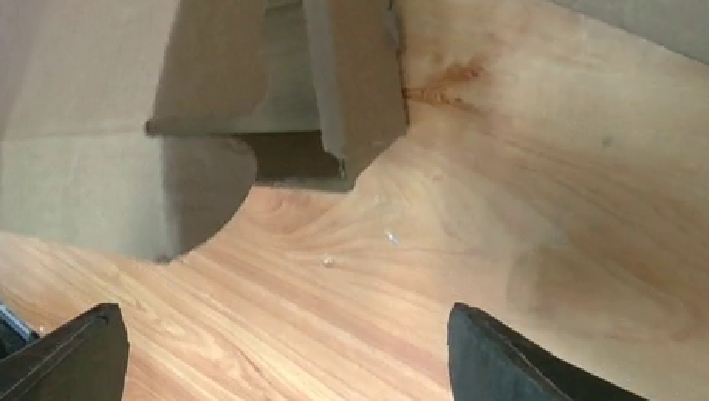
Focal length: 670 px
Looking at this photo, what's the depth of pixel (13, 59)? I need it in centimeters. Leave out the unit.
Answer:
16.8
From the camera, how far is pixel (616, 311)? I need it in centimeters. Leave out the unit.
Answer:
14.2
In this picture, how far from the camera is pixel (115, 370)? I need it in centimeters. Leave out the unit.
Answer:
13.5
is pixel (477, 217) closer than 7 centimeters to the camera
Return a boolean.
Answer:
False
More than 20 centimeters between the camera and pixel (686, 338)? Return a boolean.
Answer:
False
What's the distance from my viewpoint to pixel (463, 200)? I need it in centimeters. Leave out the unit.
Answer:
15.9
